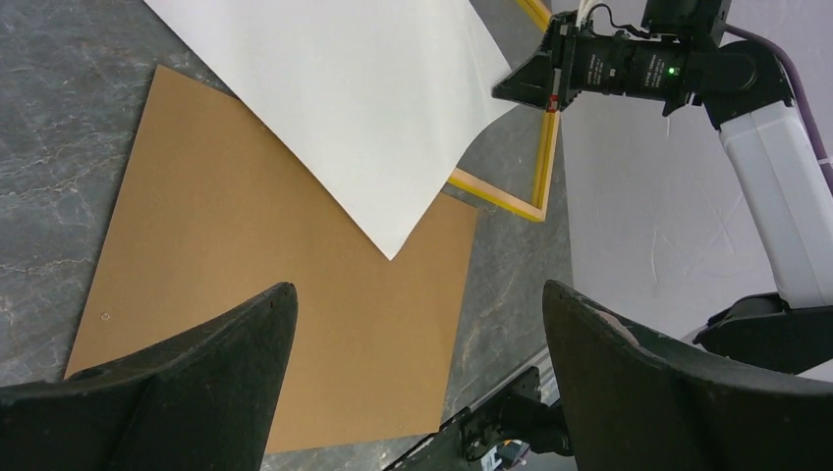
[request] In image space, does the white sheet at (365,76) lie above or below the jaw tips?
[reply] above
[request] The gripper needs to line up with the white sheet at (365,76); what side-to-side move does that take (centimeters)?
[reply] left: 5.8 cm
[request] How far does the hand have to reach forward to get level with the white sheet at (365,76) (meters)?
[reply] 0.343 m
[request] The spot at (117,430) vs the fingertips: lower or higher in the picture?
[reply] lower
